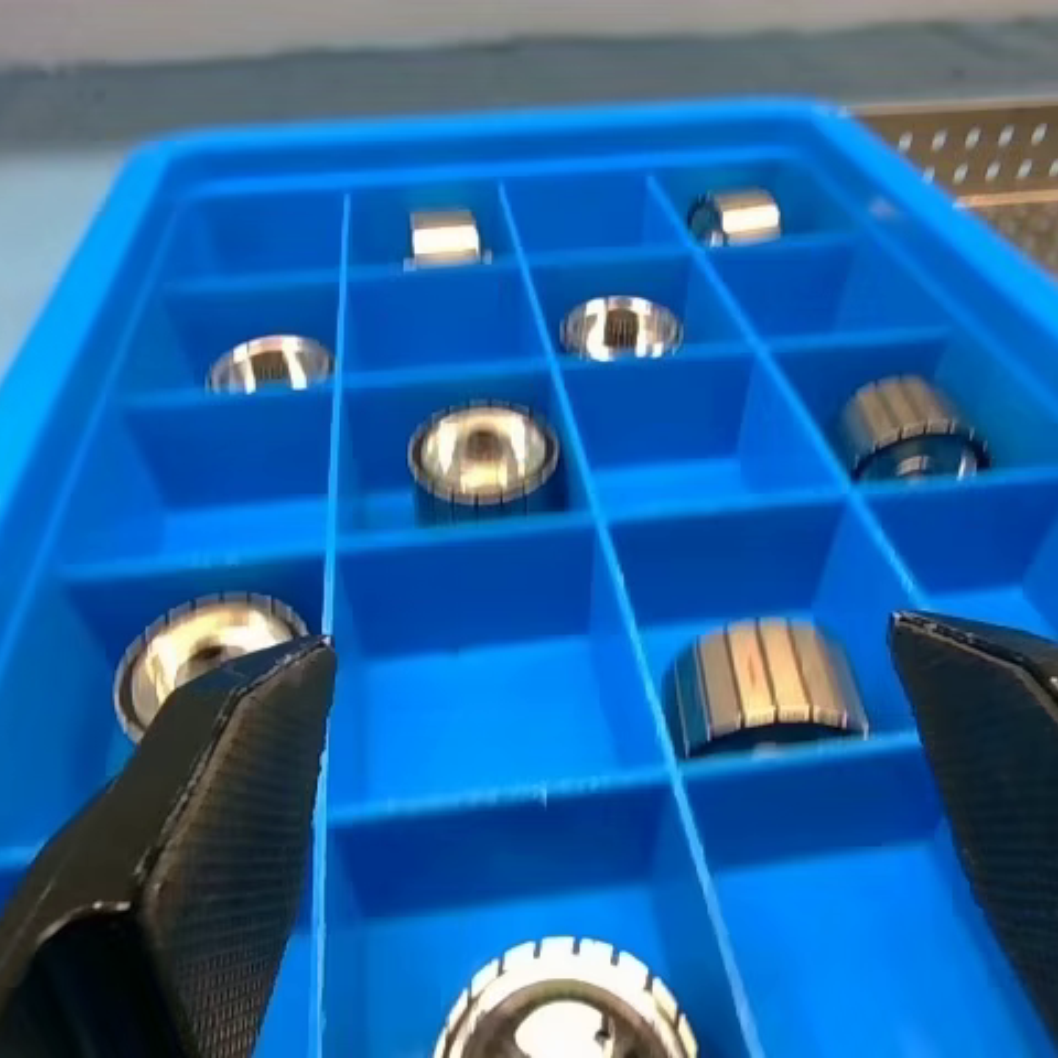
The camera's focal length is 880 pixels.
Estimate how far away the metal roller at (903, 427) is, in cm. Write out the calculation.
Physical span ≈ 2.9 cm
Edge pixels: (838, 429), (970, 425)
Span in pixels = sqrt((970 - 838)^2 + (429 - 425)^2) = 132 px
Depth = focal length * physical span / span in pixels = 880 * 2.9 / 132 = 19.3 cm
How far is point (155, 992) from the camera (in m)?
0.06
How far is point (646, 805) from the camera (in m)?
0.14
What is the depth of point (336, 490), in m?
0.18
